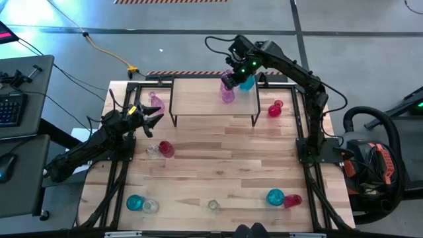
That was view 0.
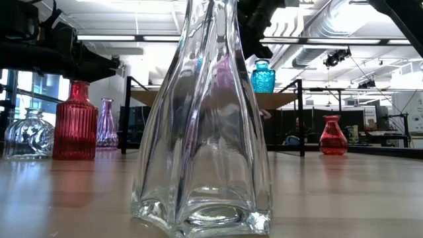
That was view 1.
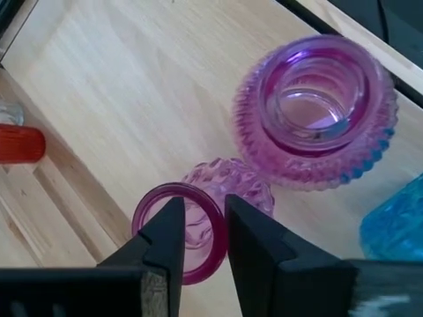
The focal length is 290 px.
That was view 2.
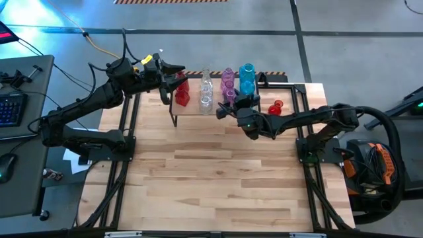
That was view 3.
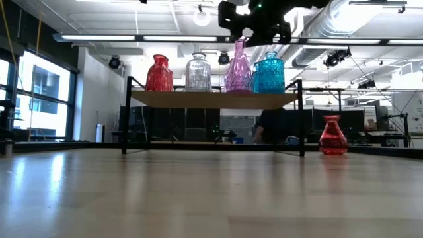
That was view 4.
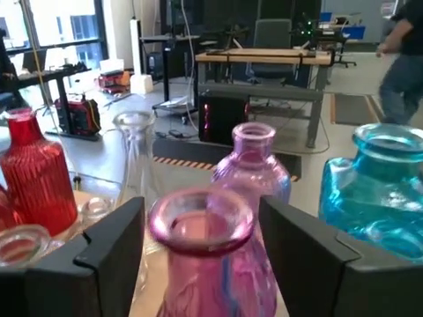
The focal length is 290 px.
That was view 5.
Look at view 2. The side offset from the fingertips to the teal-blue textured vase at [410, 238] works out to 3 inches to the right.
